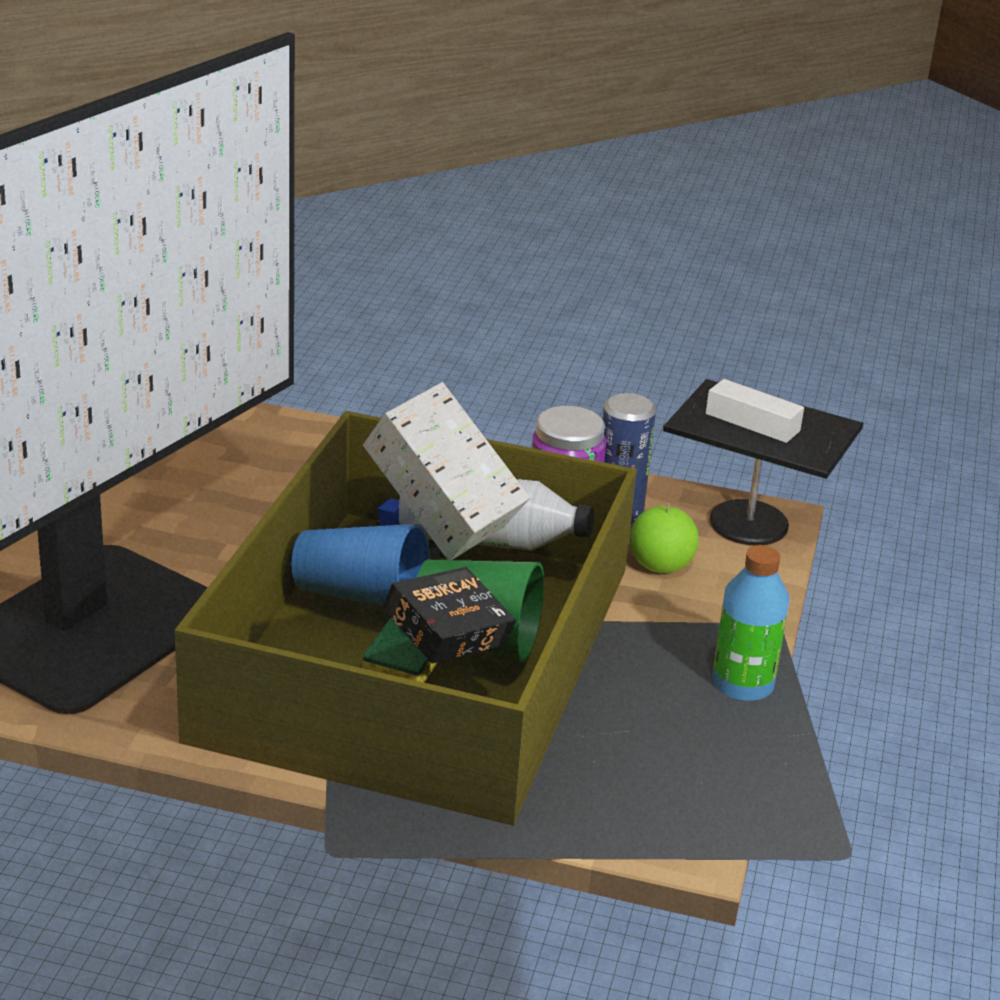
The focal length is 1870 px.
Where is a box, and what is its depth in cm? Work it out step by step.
Position in the image: (449, 614)
Opposite edges: (399, 626), (497, 600)
Size in the image = sqrt((497 - 399)**2 + (626 - 600)**2) = 101 px
True size ~ 9.0 cm
Depth = focal length * true size / size in the image = 1870 * 9.0 / 101 = 166.6 cm
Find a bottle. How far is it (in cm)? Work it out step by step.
Position in the image: (751, 628)
Opposite edges: (721, 617), (784, 627)
Size in the image = sqrt((784 - 721)**2 + (627 - 617)**2) = 64 px
True size ~ 5.7 cm
Depth = focal length * true size / size in the image = 1870 * 5.7 / 64 = 166.5 cm
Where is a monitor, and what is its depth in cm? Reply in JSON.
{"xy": [133, 340], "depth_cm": 163.9}
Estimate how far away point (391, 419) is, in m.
1.683
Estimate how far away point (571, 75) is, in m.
4.570
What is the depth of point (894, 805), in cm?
261.6
